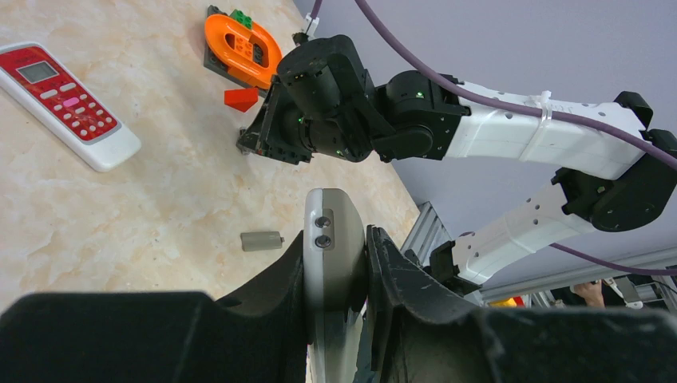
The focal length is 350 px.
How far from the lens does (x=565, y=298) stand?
135.2 centimetres

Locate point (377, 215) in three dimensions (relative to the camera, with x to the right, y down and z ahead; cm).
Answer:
(6.6, 4.7, 69.4)

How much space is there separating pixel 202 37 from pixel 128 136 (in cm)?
23.4

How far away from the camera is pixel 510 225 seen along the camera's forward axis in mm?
465

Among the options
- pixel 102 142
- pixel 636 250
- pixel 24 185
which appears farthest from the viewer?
pixel 636 250

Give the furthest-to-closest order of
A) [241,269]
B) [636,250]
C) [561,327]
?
[636,250] → [241,269] → [561,327]

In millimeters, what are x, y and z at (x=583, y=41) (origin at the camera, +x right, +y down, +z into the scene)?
(445, -278, 633)

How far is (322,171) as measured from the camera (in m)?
0.612

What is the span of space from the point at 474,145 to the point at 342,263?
0.264m

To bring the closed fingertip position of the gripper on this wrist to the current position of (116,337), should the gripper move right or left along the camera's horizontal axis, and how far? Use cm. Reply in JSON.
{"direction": "left", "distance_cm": 2.0}

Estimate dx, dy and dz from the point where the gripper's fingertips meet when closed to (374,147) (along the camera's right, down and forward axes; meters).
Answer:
(0.029, -0.062, 0.182)

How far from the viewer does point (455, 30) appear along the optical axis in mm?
717

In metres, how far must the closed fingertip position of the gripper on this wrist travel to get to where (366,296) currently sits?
0.035

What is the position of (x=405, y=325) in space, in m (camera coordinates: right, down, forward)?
(0.012, 0.027, 0.069)

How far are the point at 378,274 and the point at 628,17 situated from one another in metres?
0.763

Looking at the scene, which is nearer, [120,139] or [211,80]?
[120,139]

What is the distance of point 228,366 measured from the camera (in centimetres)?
3.8

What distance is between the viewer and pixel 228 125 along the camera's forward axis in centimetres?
48.7

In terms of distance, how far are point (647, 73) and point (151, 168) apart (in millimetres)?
815

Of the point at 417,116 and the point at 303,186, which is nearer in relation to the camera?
the point at 417,116

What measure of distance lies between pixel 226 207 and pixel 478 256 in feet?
1.170

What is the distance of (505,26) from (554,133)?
1.530ft

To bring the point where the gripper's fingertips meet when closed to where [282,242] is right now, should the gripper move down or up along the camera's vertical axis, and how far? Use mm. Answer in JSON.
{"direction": "down", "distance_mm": 49}

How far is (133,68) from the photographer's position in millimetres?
408

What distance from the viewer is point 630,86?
63.0 cm

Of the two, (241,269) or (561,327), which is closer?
(561,327)

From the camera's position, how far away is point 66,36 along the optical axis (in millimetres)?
362
